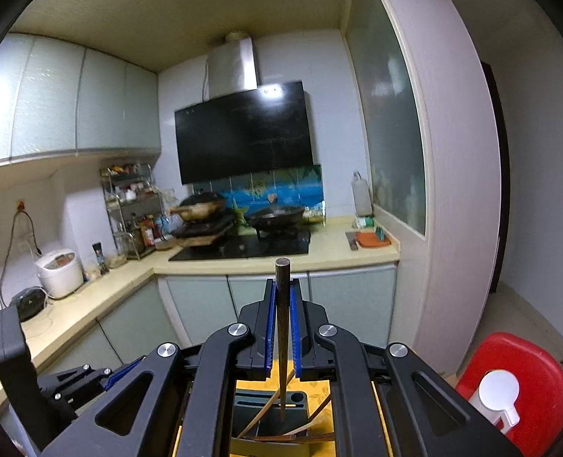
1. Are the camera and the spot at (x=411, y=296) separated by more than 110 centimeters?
no
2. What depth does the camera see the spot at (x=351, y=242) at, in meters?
1.035 meters
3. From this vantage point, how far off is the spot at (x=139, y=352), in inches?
32.4 inches
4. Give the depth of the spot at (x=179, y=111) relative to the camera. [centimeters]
123.2 centimeters
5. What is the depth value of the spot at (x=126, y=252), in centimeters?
116.7 centimeters
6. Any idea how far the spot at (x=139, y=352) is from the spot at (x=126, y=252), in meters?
0.628 meters
